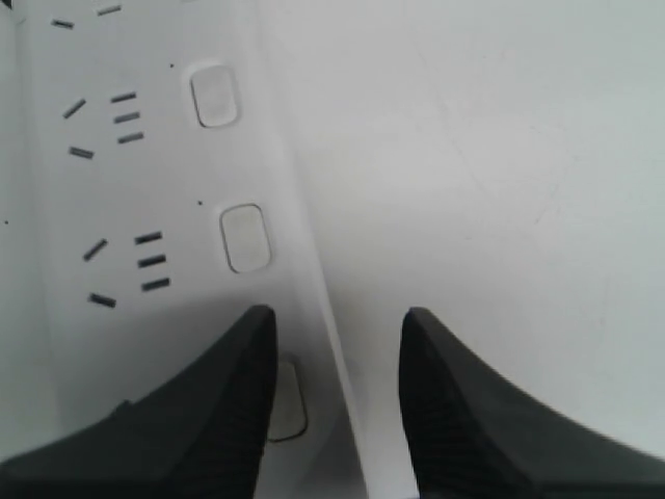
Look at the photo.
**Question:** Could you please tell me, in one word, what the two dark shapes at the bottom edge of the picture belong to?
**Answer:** Gripper

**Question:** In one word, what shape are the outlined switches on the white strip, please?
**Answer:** Rectangular

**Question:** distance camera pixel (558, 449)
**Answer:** ~64 millimetres.

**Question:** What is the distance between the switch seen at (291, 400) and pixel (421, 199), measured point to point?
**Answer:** ~71 millimetres.

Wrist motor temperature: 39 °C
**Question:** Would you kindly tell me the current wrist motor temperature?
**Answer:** The wrist motor temperature is 39 °C.

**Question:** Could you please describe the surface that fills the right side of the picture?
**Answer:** It is a plain, smooth, white or pale grey surface.

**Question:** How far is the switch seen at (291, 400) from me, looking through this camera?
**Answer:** ~126 millimetres.

